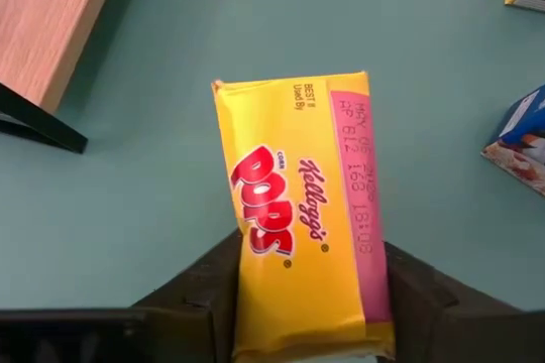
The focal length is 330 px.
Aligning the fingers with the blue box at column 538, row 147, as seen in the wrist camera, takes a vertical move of 0.015 m up.
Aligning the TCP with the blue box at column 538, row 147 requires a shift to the right.
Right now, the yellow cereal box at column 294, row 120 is 0.045 m from the gripper tips.
